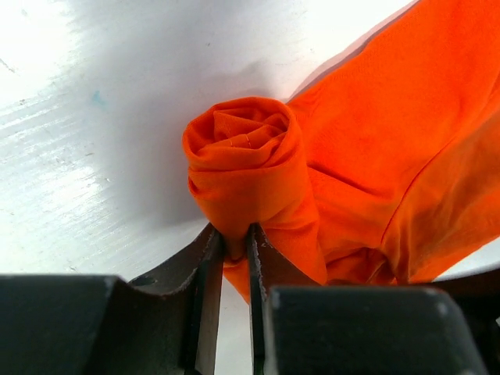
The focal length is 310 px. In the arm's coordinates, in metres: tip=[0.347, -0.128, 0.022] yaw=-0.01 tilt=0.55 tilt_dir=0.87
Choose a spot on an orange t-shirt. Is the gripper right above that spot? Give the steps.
Orange t-shirt: pixel (369, 176)
Going straight down, the gripper lands at: (236, 225)
Offset right in the picture ~ 0.075 m
Offset up in the picture ~ 0.016 m
Picture right, in the arm's axes = (cos(yaw), sin(yaw)) = (cos(-0.01), sin(-0.01)) = (1.000, -0.010)
Picture up, in the arm's axes = (-sin(yaw), cos(yaw)) = (0.010, 1.000)
Move = offset right * picture right + offset up * picture up = 0.075 * (1.000, -0.010) + 0.016 * (0.010, 1.000) = (0.075, 0.015) m
Goal = tip + move = (0.347, -0.128) + (0.075, 0.015) = (0.422, -0.113) m
Length of the move = sqrt(0.075**2 + 0.015**2) = 0.076 m
Lined up (within 0.02 m)? 0.076 >= 0.02, so no
